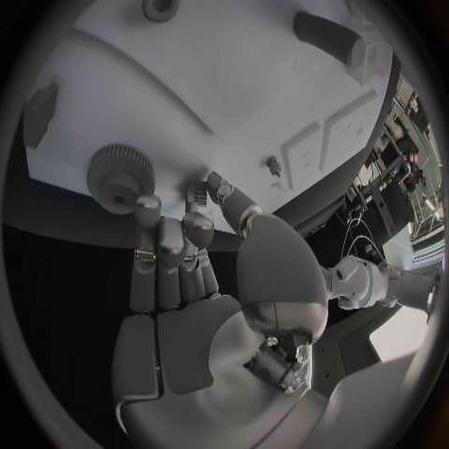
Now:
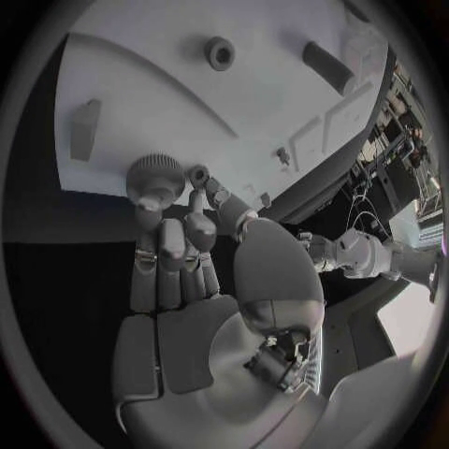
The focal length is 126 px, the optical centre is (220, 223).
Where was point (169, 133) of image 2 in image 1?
[129, 124]
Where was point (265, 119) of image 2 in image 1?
[247, 111]
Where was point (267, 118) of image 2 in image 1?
[251, 111]
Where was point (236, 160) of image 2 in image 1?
[215, 165]
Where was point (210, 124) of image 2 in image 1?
[178, 116]
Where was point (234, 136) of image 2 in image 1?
[210, 133]
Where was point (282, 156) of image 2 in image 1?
[273, 167]
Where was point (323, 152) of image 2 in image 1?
[320, 169]
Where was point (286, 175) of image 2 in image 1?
[278, 191]
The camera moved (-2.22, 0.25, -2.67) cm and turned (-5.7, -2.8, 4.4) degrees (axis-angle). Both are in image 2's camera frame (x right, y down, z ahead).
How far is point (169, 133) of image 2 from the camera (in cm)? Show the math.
In image 1: (129, 124)
Lens distortion: too large to triangulate
Estimated depth ≈ 8.6 cm
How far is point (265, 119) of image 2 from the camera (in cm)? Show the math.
In image 1: (247, 111)
Lens distortion: too large to triangulate
Estimated depth ≈ 9.4 cm
